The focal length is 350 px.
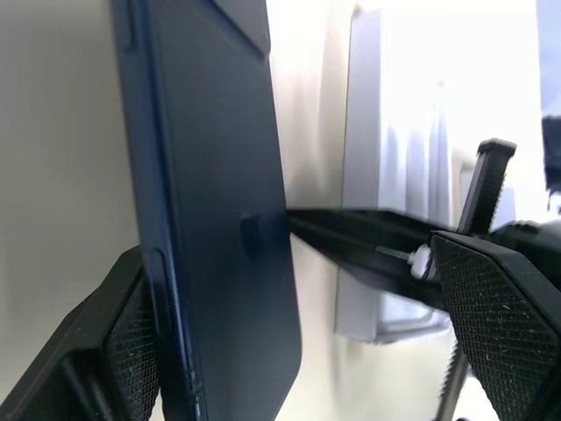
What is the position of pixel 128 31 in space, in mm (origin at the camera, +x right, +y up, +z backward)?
(-29, 34, -65)

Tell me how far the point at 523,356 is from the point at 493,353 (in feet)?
0.033

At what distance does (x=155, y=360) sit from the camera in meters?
0.070

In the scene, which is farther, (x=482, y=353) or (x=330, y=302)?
(x=330, y=302)

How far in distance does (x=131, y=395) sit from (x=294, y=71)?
0.471 ft

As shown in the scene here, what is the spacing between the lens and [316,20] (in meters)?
0.173

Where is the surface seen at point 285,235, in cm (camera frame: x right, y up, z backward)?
(0.2, -0.9, -13.4)

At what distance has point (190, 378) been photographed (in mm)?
69

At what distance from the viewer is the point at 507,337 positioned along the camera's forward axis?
0.067 metres

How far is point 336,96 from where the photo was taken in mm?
184

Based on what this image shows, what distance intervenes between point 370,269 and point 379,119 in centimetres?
9.1

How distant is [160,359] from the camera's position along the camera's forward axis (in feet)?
0.226

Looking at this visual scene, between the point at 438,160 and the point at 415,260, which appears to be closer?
the point at 415,260

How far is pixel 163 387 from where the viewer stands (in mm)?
69

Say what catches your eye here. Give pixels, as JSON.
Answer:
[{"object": "phone", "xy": [219, 219]}]

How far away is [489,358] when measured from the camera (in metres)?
0.073

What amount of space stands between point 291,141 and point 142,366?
4.52 inches

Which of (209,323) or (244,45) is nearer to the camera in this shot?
(209,323)
